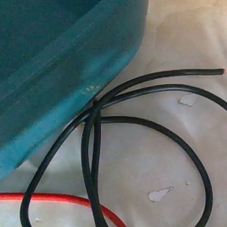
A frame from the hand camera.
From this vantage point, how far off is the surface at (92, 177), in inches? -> It's roughly 5.9 inches from the lens.
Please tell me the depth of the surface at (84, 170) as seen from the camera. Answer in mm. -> It's roughly 150 millimeters from the lens.
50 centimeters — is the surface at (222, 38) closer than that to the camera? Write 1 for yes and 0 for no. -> 1
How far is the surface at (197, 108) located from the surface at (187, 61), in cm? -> Looks like 2.9 centimeters.
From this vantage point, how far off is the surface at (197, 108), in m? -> Roughly 0.164 meters from the viewpoint.
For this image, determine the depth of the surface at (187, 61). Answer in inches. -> 6.9 inches from the camera.
